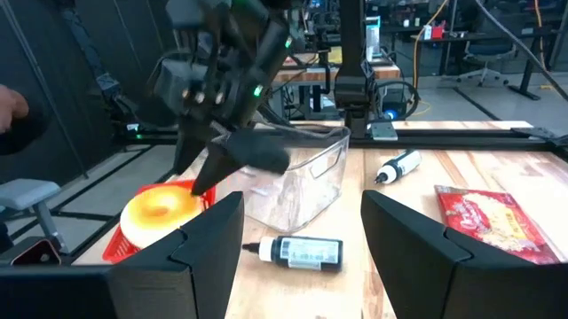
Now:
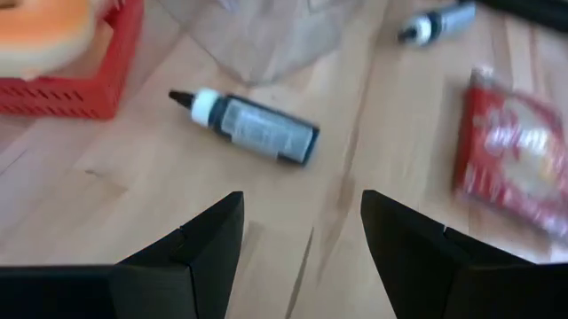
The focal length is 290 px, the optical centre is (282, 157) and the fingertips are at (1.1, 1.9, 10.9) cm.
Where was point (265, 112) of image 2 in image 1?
[305, 240]
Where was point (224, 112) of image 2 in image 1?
[279, 247]
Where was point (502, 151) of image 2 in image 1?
[476, 225]
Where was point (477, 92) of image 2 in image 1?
[442, 197]
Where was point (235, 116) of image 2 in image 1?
[287, 246]
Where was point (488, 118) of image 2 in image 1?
[456, 209]
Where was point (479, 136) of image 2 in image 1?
[454, 220]
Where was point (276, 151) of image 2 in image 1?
[319, 261]
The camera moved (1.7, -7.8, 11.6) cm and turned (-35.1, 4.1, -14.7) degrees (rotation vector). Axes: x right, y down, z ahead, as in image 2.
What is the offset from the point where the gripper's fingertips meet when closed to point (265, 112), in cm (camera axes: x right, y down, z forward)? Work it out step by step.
In image 1: (305, 240)
Lens distortion: small
With the camera's turn undone = (305, 240) rotated by (35.1, -4.1, 14.7) degrees = (285, 59)
Disparity in y = 59 − 112 = -53 px
Pixels from centre = 59 − 157 = -98 px
Depth = (focal length × move down − pixels from centre × move ahead) ÷ disparity = (290 × (-7.8) − (-98) × 11.6) ÷ (-53) = (-2262 − (-1136.8)) ÷ (-53) = -1125.2 ÷ (-53) = 21.2 cm
Right of the camera = (x − centre x) × depth ÷ focal length = (265 − 282) × 21.2 ÷ 290 = -1.2 cm
Down from the camera = (y − centre y) × depth ÷ focal length = (112 − 157) × 21.2 ÷ 290 = -3.3 cm
Offset = (right, down, depth) − fingertips = (-1.2, -3.3, 21.2) − (1.1, 1.9, 10.9) = (-2.3, -5.2, 10.3) cm
If I closed now, would that point be between the fingertips? no
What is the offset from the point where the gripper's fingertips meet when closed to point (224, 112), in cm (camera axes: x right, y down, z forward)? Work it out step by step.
In image 1: (279, 247)
Lens distortion: small
With the camera's turn undone = (279, 247) rotated by (35.1, -4.1, 14.7) degrees = (258, 59)
Disparity in y = 59 − 112 = -53 px
Pixels from centre = 59 − 157 = -98 px
Depth = (focal length × move down − pixels from centre × move ahead) ÷ disparity = (290 × (-7.8) − (-98) × 11.6) ÷ (-53) = (-2262 − (-1136.8)) ÷ (-53) = -1125.2 ÷ (-53) = 21.2 cm
Right of the camera = (x − centre x) × depth ÷ focal length = (224 − 282) × 21.2 ÷ 290 = -4.2 cm
Down from the camera = (y − centre y) × depth ÷ focal length = (112 − 157) × 21.2 ÷ 290 = -3.3 cm
Offset = (right, down, depth) − fingertips = (-4.2, -3.3, 21.2) − (1.1, 1.9, 10.9) = (-5.3, -5.2, 10.3) cm
If I closed now, would that point be between the fingertips? no
